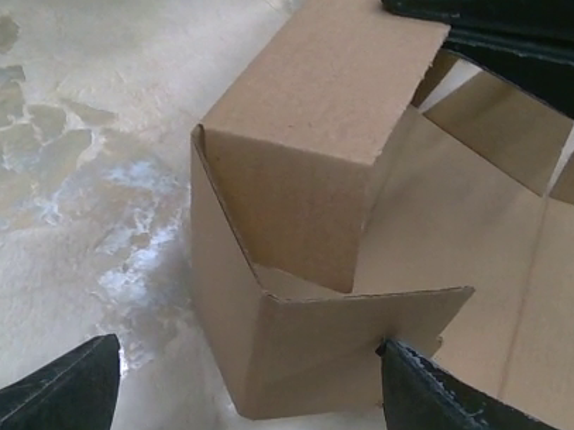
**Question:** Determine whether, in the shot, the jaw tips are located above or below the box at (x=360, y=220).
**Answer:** below

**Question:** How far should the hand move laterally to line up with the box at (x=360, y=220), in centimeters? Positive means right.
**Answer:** 2.9

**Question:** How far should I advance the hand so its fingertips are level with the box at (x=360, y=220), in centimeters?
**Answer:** 1.9

